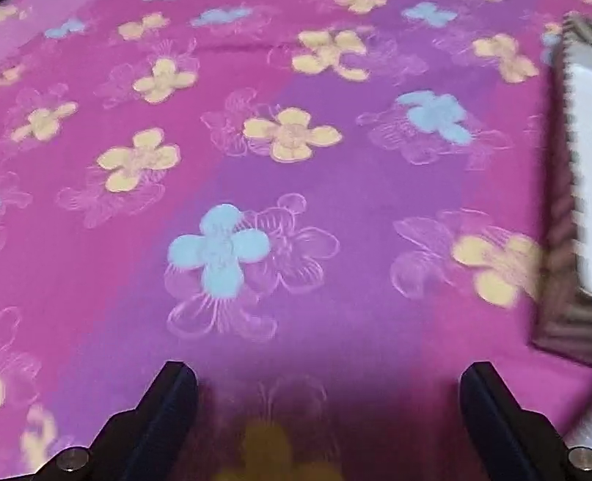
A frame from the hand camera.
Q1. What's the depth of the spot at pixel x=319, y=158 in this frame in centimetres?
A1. 20 cm

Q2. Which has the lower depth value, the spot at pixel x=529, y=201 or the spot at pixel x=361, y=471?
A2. The spot at pixel x=361, y=471

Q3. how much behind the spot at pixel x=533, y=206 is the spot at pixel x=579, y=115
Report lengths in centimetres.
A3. 4 cm

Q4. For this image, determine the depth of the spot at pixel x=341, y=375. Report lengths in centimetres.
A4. 14 cm

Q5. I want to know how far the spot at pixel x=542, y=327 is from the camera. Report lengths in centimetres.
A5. 13 cm

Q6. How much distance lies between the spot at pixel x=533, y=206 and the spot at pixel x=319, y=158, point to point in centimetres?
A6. 10 cm

